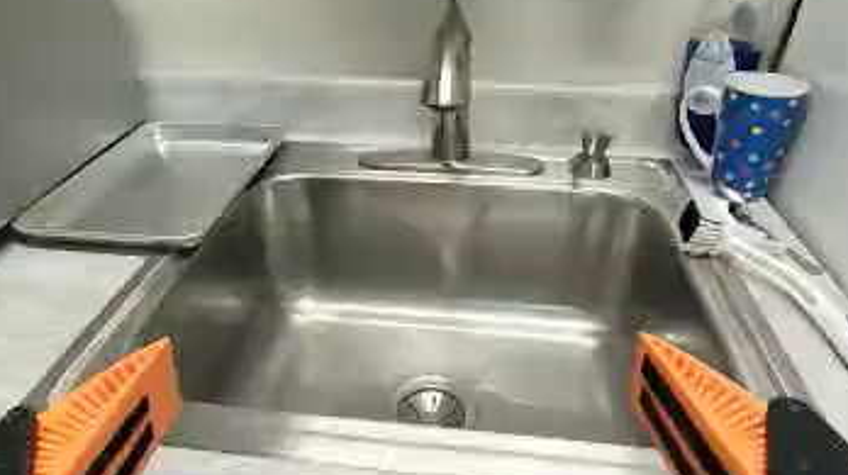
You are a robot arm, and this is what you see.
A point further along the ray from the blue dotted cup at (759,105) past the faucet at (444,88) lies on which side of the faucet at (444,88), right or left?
left
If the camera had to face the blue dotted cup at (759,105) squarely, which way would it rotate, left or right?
right
